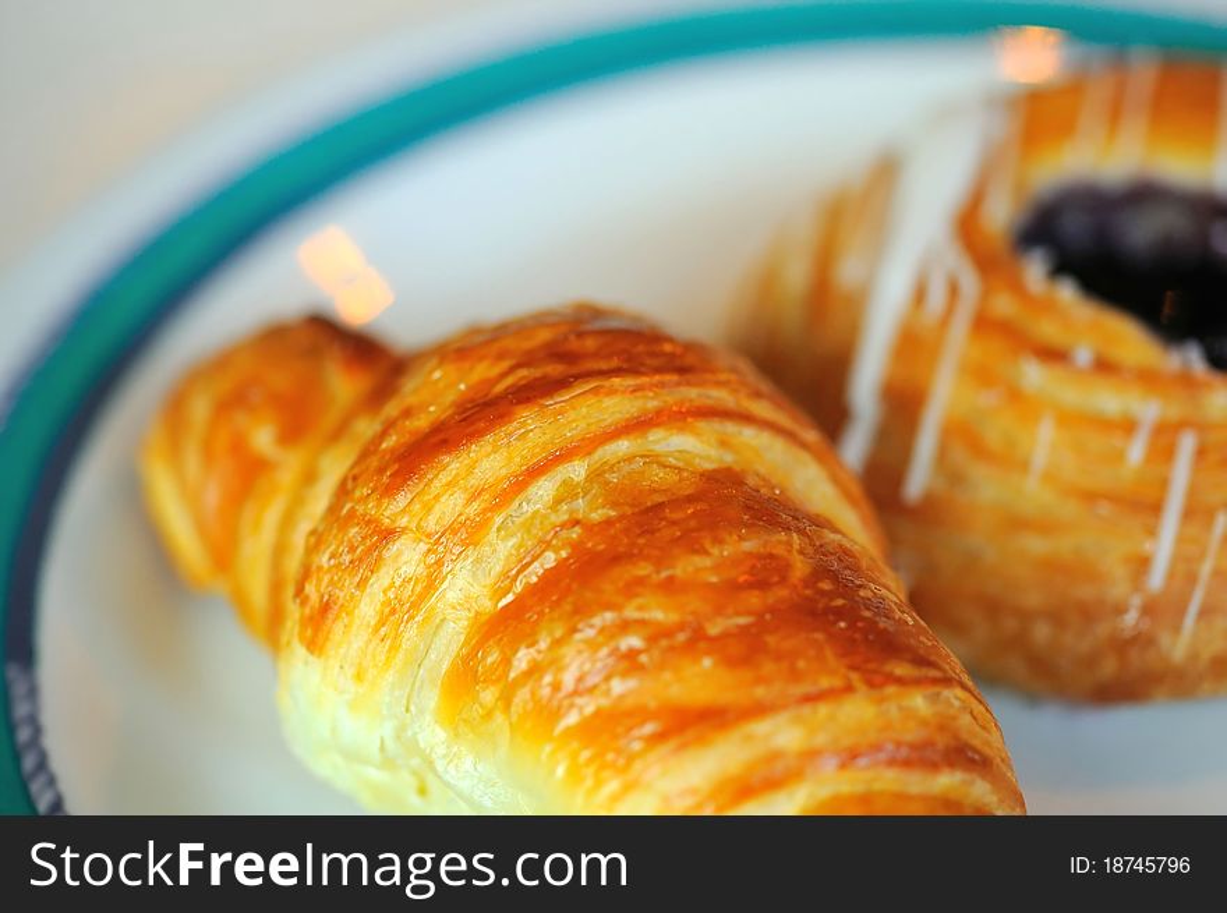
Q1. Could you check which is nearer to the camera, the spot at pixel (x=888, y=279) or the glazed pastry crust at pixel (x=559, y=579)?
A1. The glazed pastry crust at pixel (x=559, y=579).

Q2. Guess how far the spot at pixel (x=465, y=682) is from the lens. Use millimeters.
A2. ~199 mm.

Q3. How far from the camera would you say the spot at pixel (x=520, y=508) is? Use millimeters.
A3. ~201 mm.

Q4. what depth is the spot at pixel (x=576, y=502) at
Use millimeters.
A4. ~201 mm.

